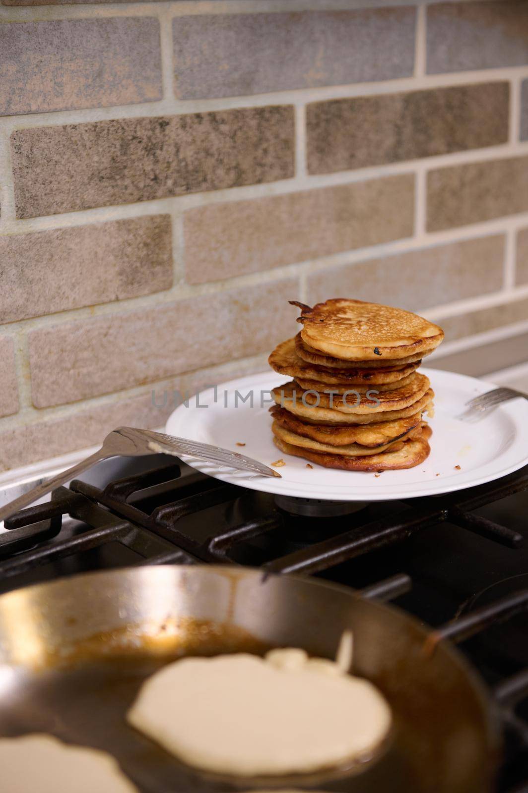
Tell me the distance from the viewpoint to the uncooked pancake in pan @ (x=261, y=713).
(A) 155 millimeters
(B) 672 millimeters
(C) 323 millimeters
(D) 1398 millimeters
(B) 672 millimeters

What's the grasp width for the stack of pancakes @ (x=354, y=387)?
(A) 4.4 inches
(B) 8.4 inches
(A) 4.4 inches

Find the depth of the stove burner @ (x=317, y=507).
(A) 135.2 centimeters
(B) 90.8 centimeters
(B) 90.8 centimeters

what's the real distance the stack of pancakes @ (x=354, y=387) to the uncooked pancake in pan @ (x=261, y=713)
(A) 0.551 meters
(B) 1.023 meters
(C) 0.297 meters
(C) 0.297 meters

